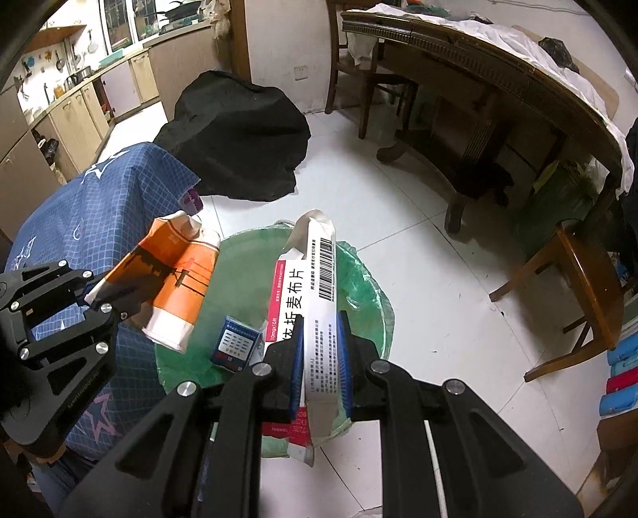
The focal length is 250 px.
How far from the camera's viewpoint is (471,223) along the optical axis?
92.0 centimetres

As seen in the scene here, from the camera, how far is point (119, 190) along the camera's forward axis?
277 millimetres

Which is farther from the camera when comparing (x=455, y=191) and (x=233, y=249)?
(x=455, y=191)

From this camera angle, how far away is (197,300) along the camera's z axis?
0.135 m

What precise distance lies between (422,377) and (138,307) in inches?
28.07

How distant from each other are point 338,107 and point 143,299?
1.730 m

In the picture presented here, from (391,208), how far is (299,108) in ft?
3.210

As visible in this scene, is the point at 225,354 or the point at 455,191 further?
the point at 455,191

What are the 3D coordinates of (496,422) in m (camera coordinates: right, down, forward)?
(0.048, 0.044, 0.043)

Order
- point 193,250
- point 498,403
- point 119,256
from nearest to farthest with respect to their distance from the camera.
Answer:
point 193,250
point 119,256
point 498,403

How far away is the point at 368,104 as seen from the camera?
1.079m

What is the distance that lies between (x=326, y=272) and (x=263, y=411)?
0.246ft

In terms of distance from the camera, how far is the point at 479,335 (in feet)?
2.200

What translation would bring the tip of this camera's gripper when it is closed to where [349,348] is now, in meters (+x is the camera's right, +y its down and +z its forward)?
(0.010, -0.004, -0.040)

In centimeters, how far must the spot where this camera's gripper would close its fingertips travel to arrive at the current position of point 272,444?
14.2

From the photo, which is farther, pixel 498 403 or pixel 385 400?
pixel 498 403

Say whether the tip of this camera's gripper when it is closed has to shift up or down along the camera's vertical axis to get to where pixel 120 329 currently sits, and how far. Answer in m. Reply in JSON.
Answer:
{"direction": "down", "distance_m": 0.038}

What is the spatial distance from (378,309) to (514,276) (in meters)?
0.713

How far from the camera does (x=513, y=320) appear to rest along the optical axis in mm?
688

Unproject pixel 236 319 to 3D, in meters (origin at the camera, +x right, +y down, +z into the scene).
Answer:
(-0.124, 0.082, 0.335)

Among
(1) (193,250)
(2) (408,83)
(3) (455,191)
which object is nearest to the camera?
(1) (193,250)

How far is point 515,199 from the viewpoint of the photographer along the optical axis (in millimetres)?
1030

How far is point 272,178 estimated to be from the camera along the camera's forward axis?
3.209 ft

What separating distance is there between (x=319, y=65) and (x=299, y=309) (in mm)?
1589

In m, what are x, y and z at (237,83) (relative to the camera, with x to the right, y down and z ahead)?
(-0.455, -0.972, 0.999)

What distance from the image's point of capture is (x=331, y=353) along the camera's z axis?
101 millimetres

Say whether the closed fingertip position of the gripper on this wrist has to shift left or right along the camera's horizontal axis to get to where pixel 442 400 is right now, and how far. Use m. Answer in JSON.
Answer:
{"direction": "right", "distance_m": 0.036}
